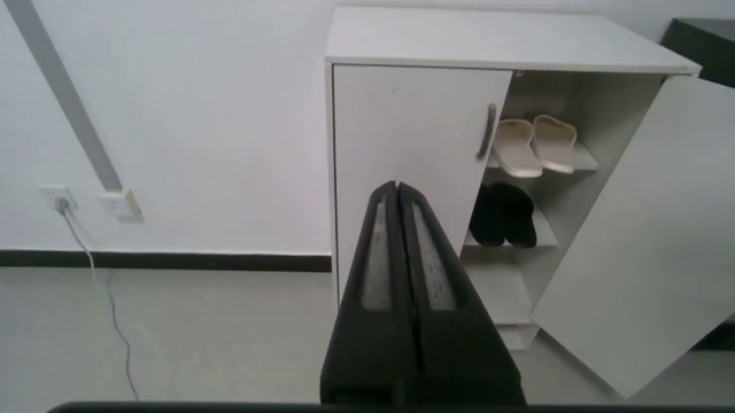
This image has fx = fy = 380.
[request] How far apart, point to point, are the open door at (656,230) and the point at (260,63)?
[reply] Approximately 31.1 inches.
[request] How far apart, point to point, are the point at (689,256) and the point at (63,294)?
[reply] Approximately 59.4 inches.
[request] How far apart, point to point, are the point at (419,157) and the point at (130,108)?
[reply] Approximately 26.3 inches.
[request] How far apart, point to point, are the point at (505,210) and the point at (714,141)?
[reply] Approximately 16.1 inches.
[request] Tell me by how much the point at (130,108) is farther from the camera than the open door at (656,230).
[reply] Approximately 7.9 inches.
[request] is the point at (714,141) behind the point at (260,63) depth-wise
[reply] Nope.
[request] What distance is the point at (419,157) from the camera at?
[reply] Approximately 23.5 inches.
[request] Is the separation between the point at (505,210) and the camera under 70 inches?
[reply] Yep.
